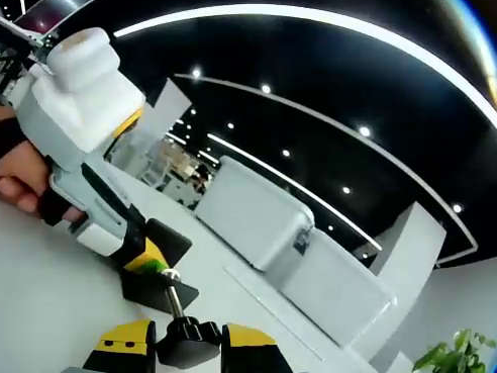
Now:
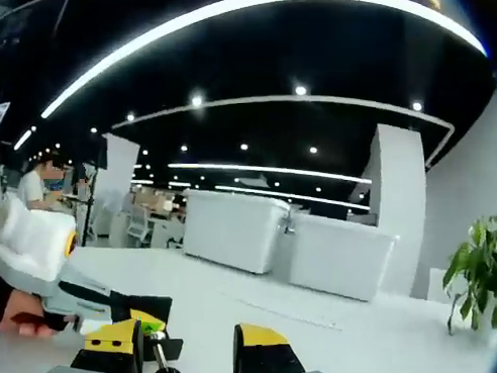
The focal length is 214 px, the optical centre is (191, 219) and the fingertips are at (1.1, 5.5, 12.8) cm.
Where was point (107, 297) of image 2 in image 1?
[126, 209]
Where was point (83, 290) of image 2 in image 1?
[104, 187]
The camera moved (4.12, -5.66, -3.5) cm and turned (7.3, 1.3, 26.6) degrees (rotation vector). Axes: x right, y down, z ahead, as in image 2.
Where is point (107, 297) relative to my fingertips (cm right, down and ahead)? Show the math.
In image 1: (126, 209)
Lens distortion: too large to triangulate
Estimated depth ≈ 21.4 cm
Right of the camera ≈ -9.3 cm
Down from the camera ≈ 8.7 cm
Offset = (right, down, depth) - fingertips = (-9.3, 8.7, 21.4) - (1.1, 5.5, 12.8) = (-10.4, 3.2, 8.6) cm
Between the fingers? no
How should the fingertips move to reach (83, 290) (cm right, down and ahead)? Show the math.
In image 1: (104, 187)
Lens distortion: too large to triangulate
Estimated depth ≈ 20.3 cm
Right of the camera ≈ -11.8 cm
Down from the camera ≈ 7.7 cm
Offset = (right, down, depth) - fingertips = (-11.8, 7.7, 20.3) - (1.1, 5.5, 12.8) = (-12.9, 2.2, 7.5) cm
Between the fingers? no
